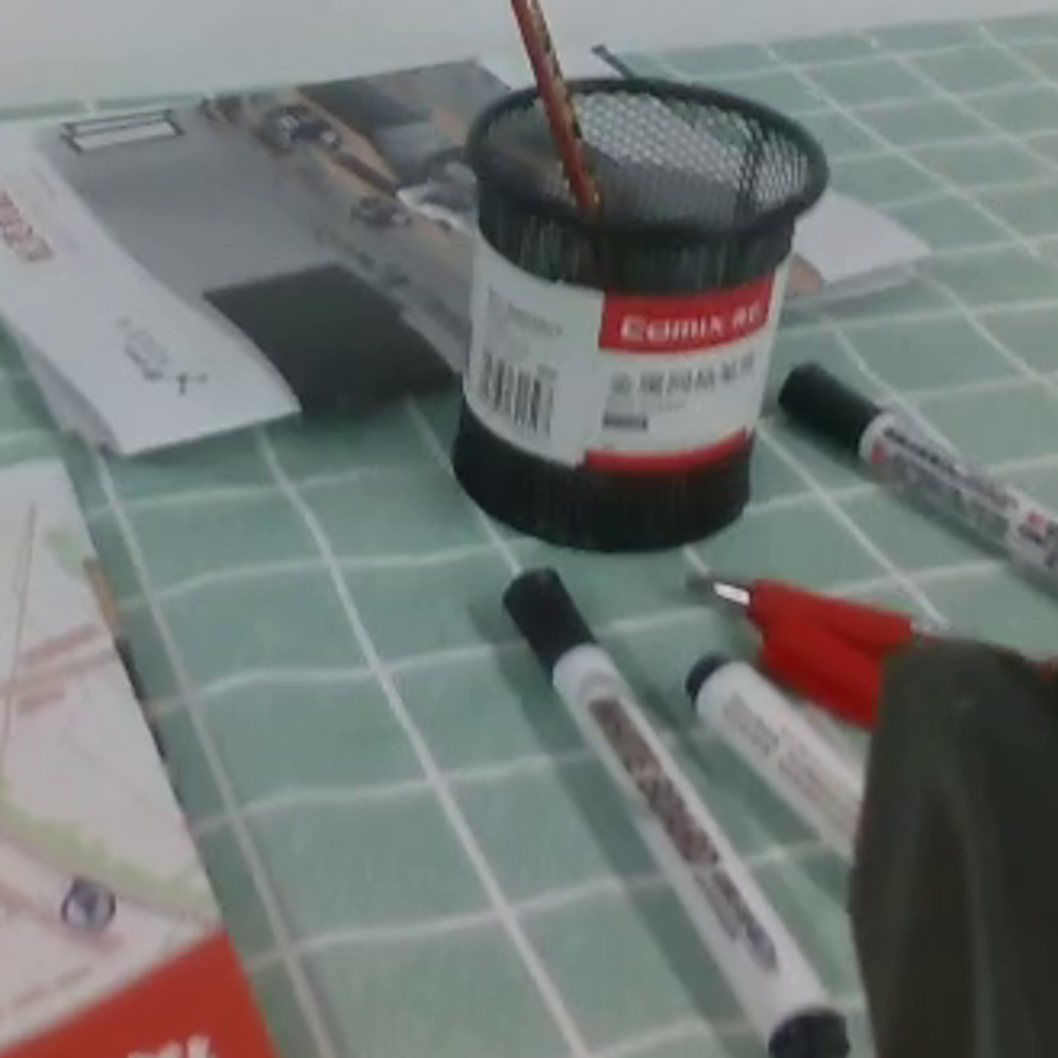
Determine the physical width of the pen holder at pixel (622,329). I need it in cm. Answer: 8.0 cm
Can you estimate how long the pen holder at pixel (622,329) is (cm)? Answer: 13.1 cm
What is the distance between the camera and the pen holder at pixel (622,329) (cm)? Answer: 50.1 cm
